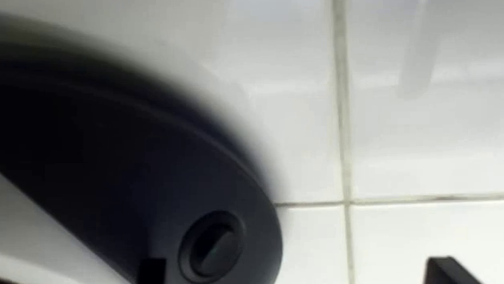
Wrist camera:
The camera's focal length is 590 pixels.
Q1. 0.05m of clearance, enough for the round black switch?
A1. yep

